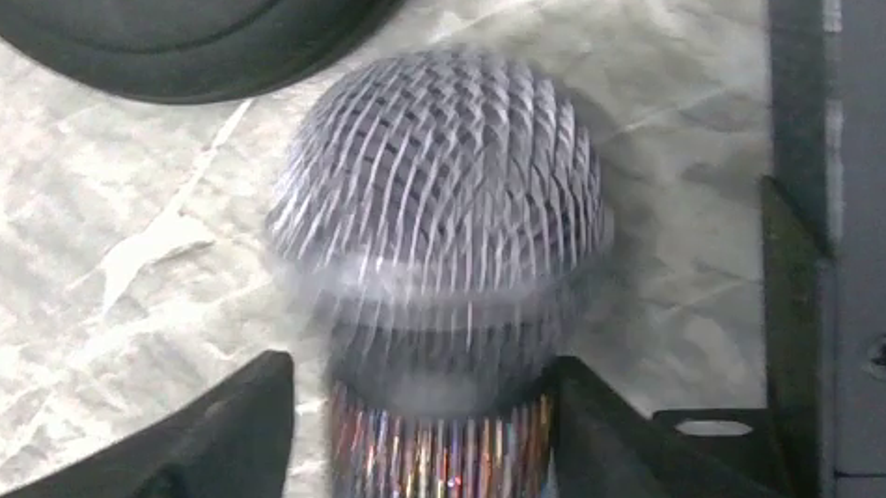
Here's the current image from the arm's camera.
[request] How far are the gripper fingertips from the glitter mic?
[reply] ~0.04 m
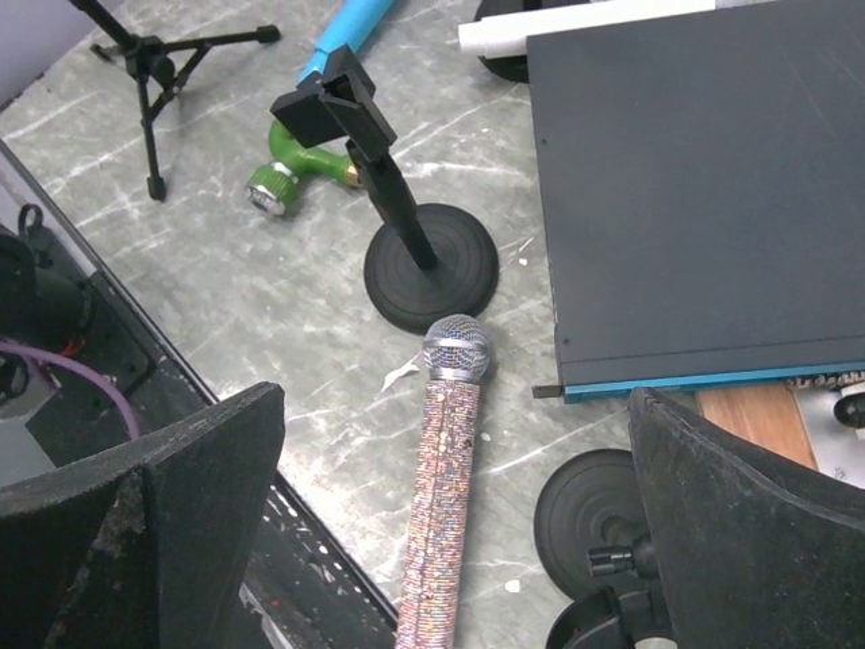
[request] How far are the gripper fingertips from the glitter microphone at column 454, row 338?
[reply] ~0.27 m
